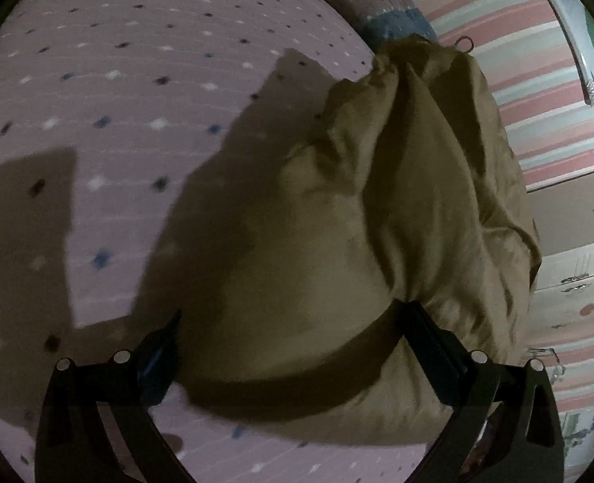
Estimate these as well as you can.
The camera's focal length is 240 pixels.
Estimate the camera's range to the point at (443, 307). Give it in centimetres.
That's 11.2 centimetres.
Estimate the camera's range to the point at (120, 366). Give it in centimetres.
That's 5.6 centimetres.
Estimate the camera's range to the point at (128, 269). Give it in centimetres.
That's 9.2 centimetres.
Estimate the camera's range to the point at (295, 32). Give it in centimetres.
That's 21.7 centimetres.
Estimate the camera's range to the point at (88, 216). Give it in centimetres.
That's 8.3 centimetres.
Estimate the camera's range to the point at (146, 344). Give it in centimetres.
That's 7.2 centimetres.
